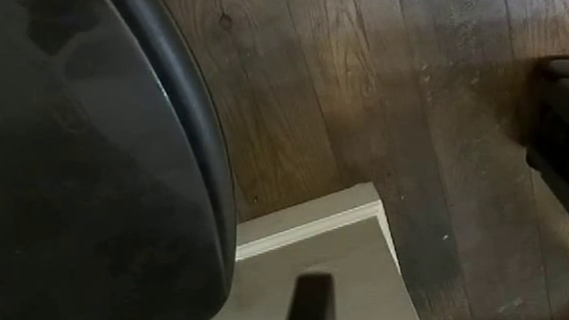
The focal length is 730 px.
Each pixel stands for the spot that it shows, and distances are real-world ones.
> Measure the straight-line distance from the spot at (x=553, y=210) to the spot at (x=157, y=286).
~94.8 centimetres
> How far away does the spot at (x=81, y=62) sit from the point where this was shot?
~45.7 centimetres
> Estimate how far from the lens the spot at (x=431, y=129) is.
~119.0 centimetres
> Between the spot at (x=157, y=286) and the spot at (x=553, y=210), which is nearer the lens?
the spot at (x=157, y=286)
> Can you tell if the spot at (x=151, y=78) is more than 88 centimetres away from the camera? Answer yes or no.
no
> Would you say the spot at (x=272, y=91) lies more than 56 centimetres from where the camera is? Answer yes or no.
yes
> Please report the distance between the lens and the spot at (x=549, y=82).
~107.5 centimetres
